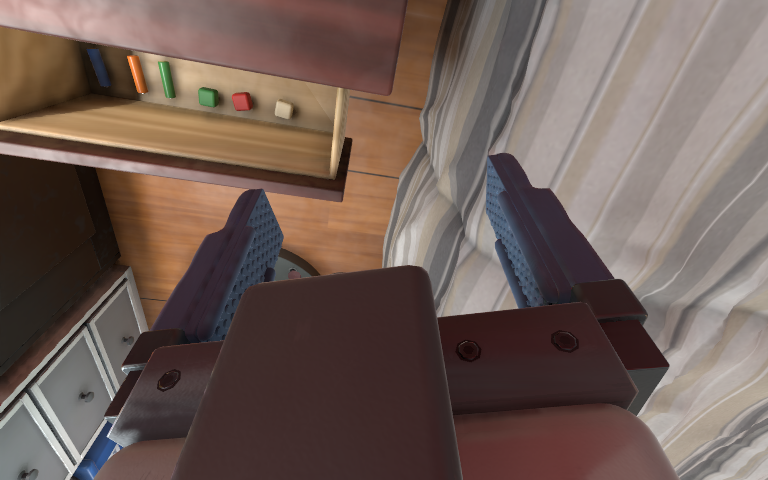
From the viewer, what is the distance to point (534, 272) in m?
0.10

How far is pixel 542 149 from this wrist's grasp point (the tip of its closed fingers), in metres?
0.23

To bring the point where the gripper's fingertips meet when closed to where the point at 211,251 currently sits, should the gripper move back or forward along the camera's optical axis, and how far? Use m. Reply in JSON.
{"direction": "back", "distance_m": 0.036}

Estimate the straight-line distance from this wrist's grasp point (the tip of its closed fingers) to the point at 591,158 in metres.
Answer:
0.23

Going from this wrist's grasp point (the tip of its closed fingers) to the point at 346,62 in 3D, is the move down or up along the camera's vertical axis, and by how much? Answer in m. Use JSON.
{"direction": "up", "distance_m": 0.140}

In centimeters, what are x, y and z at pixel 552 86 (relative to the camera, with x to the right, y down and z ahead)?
(14.4, -13.1, 30.3)

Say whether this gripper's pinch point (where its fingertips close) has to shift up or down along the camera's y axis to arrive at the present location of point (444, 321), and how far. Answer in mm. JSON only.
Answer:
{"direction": "down", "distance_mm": 35}

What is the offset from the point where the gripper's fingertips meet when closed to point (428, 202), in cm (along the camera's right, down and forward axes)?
(7.4, -4.2, 41.1)

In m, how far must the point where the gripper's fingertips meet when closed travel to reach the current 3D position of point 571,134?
0.22

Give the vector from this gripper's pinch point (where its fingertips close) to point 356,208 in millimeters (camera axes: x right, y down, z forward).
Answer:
(-77, -73, 864)

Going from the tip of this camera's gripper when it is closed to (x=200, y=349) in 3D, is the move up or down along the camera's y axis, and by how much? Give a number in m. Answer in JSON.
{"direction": "down", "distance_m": 0.042}

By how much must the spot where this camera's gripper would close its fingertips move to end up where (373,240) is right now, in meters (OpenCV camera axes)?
(-0.029, 0.020, 0.927)

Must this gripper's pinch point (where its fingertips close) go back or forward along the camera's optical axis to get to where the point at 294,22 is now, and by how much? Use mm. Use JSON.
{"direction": "forward", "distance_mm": 141}

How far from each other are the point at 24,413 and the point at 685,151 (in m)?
1.24

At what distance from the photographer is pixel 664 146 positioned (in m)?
0.28

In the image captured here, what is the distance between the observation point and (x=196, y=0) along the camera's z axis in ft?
0.94

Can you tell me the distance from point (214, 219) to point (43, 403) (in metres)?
0.57

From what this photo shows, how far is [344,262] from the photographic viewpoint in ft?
3.70

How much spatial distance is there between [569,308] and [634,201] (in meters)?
0.29

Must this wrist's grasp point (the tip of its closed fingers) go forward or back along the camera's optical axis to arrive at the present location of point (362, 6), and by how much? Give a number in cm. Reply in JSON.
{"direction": "forward", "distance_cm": 13.5}
